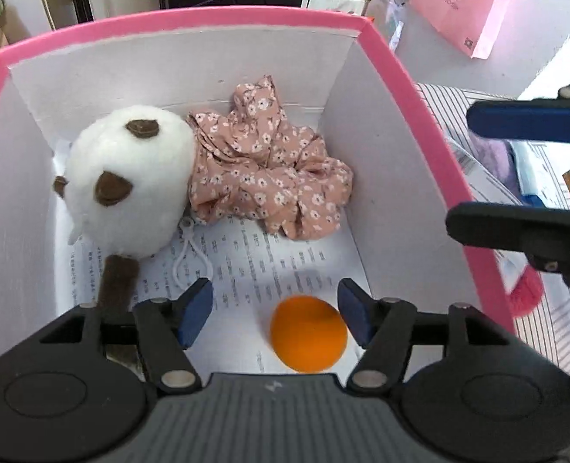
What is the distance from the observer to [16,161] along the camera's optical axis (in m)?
0.123

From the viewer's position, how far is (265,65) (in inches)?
6.50

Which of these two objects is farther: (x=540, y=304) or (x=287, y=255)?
(x=540, y=304)

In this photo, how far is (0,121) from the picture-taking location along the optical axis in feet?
0.343

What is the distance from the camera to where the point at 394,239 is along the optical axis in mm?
169

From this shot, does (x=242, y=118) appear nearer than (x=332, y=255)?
Yes

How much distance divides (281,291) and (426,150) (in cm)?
11.6

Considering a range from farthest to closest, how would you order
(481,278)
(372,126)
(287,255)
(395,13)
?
(395,13) > (287,255) > (372,126) > (481,278)

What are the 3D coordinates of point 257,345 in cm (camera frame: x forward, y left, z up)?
(18.1, 1.5, -6.6)

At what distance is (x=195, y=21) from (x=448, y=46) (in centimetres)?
100.1

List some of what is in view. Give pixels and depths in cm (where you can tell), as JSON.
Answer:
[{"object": "striped cloth", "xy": [553, 324]}, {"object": "pink box", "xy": [192, 21], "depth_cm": 12.9}, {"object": "pink paper bag", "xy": [462, 2], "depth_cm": 62.0}, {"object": "crumpled pink floral cloth", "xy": [266, 167], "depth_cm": 18.8}, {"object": "orange ball", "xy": [308, 333], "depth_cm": 16.0}, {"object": "printed paper sheet", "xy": [253, 255], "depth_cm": 20.0}]

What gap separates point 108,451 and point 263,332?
151 mm

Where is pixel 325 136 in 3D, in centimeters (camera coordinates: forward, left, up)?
(22.0, -2.8, 6.6)

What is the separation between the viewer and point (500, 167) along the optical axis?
9.49 inches

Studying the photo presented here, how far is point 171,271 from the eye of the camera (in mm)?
185

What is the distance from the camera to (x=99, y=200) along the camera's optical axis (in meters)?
0.127

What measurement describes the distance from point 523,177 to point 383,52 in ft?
0.593

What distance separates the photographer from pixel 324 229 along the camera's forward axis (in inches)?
7.15
